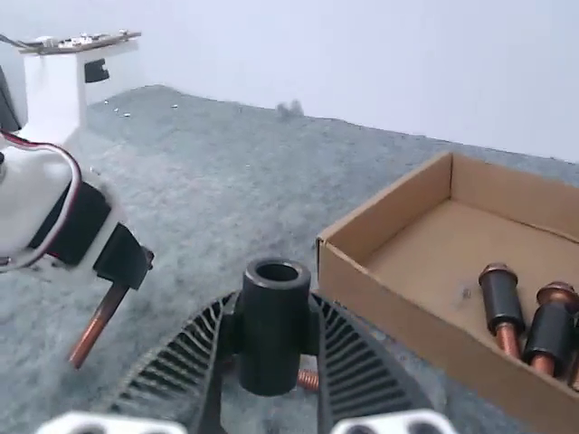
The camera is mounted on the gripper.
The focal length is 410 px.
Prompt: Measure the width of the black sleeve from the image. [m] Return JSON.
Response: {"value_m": 0.019}

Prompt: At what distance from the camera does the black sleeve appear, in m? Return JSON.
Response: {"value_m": 0.108}

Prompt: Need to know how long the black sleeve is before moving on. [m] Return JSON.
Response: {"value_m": 0.038}

